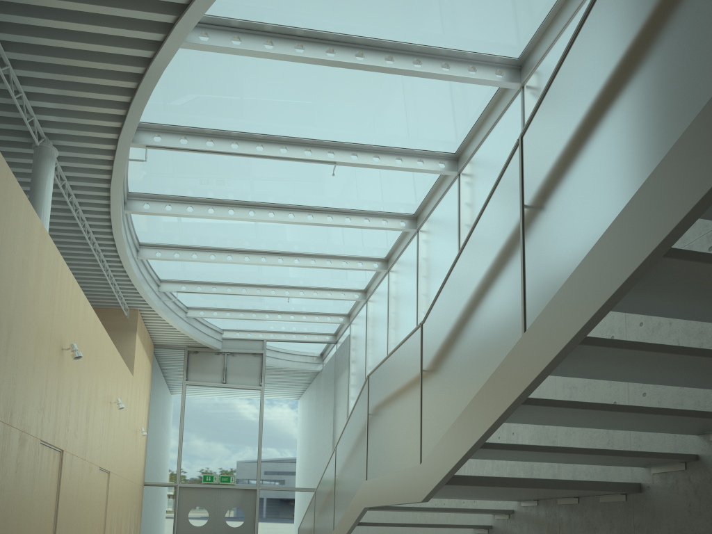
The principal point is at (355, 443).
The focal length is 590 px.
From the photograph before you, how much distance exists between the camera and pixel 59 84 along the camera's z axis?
18.4 ft

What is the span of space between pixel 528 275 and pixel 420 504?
6180 mm

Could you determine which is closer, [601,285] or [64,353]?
[601,285]

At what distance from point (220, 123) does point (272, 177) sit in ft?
4.31

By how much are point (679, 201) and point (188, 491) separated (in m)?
14.2

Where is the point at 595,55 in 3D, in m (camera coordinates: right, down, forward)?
(0.92, -1.49, 2.26)

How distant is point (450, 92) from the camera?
6627 millimetres

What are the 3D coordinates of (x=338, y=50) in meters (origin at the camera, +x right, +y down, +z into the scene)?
(-0.17, -3.87, 5.81)

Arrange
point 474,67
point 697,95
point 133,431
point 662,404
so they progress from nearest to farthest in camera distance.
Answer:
point 697,95
point 662,404
point 474,67
point 133,431

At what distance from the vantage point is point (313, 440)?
617 inches

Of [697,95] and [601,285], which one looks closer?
[697,95]

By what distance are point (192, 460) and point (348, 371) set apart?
4.52 metres

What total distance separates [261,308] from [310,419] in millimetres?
3315

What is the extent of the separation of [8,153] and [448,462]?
255 inches

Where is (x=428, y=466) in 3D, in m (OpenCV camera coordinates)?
(0.47, 0.14, 3.78)

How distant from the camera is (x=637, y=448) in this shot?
13.7ft

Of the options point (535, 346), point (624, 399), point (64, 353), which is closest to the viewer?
point (535, 346)

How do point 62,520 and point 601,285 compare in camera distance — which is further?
point 62,520

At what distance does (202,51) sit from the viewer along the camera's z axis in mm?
5859

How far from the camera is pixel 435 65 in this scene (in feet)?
19.8

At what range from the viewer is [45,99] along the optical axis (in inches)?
228

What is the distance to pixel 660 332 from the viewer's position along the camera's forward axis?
401 cm

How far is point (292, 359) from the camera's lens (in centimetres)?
1584
